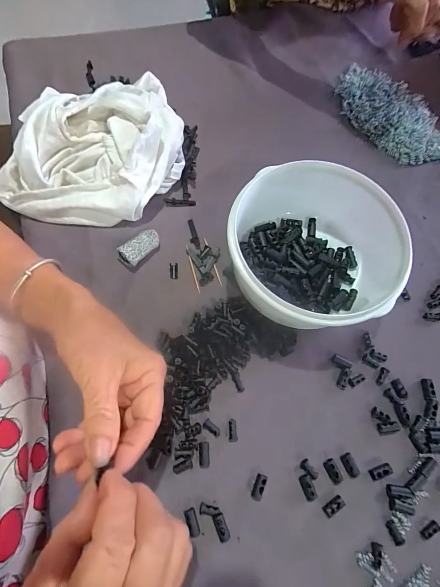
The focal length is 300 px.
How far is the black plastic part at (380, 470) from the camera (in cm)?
26.8
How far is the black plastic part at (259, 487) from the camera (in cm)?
26.3
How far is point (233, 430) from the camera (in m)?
0.275
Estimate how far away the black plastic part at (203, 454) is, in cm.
26.9
